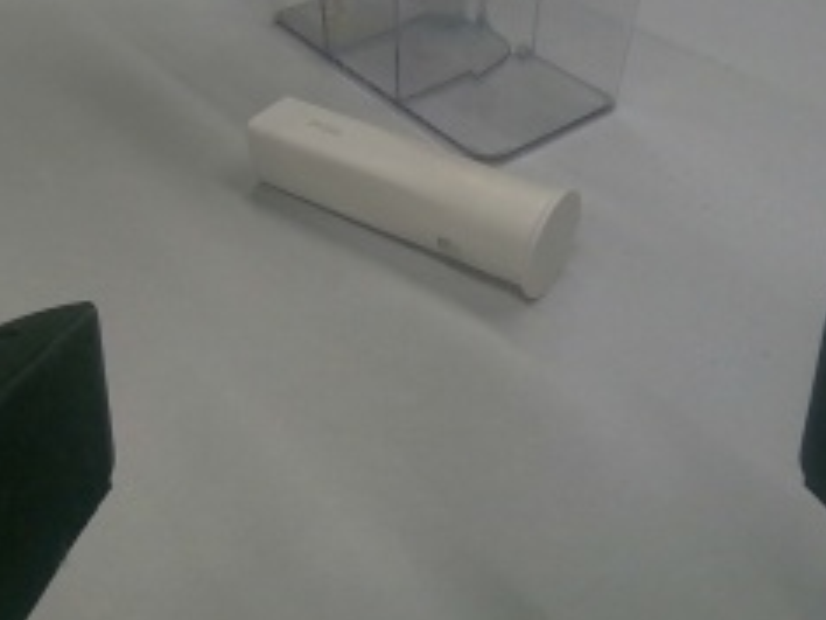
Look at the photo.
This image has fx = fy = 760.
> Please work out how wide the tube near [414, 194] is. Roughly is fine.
0.02 m
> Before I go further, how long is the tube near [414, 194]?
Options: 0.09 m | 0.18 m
0.09 m
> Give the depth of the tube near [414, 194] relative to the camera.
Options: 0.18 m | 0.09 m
0.18 m
